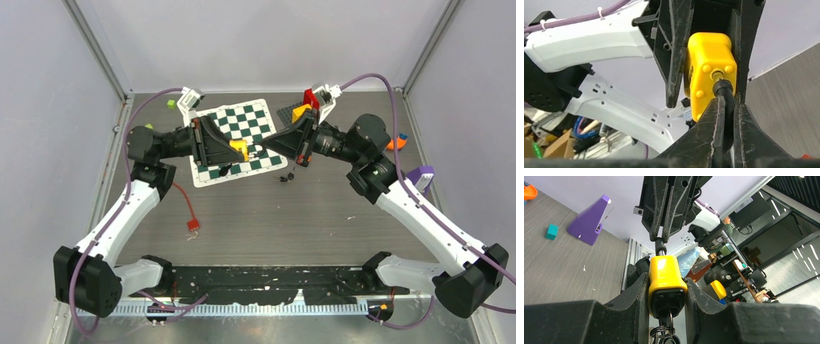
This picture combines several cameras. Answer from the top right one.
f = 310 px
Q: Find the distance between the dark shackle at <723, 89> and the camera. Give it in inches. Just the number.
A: 6.3
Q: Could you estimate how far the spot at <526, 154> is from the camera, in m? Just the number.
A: 2.946
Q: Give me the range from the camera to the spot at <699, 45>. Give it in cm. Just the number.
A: 18.5
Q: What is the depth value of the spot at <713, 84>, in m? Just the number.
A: 0.178
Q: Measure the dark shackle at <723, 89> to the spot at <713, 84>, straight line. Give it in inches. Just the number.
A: 0.8
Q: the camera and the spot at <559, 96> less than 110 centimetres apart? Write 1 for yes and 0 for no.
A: 1
